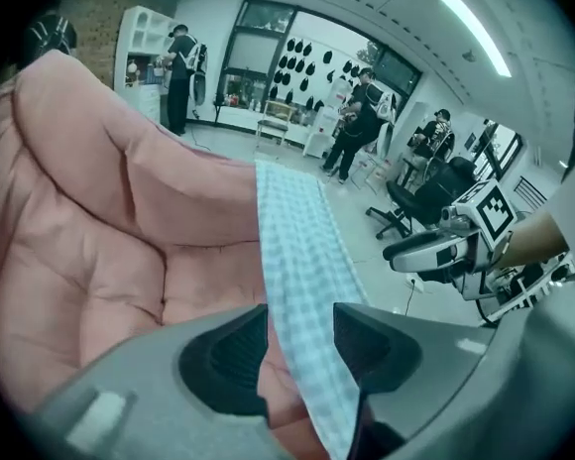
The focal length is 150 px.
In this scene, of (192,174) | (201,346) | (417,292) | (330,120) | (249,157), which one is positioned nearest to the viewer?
(201,346)

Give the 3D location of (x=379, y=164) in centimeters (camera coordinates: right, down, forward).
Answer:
(161.5, -118.1, 226.1)

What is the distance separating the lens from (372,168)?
7.618ft

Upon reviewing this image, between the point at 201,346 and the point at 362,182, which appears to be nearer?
the point at 201,346

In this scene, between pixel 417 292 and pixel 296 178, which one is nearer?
pixel 296 178

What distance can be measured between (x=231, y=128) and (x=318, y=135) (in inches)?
63.15

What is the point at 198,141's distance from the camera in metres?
1.706

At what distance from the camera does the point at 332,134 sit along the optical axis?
86.50 inches

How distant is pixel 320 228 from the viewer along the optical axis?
279mm

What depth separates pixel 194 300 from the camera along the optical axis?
10.46 inches

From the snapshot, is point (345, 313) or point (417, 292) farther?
point (417, 292)

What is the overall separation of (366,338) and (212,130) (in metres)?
2.995

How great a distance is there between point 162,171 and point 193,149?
7.8 cm

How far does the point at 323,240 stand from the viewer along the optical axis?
264mm

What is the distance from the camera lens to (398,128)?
215.2cm

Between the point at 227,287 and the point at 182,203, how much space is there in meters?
0.191

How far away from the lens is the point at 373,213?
1.627 meters

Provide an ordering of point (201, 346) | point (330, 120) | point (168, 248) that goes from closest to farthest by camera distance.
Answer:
1. point (201, 346)
2. point (168, 248)
3. point (330, 120)

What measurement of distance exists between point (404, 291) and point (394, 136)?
2.932 m

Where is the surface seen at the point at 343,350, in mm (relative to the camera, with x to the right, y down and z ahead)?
(42, 93, 92)

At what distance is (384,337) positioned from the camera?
0.194 ft

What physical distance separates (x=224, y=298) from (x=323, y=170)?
6.987ft

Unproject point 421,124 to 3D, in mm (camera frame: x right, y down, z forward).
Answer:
(2257, -1822, 1656)
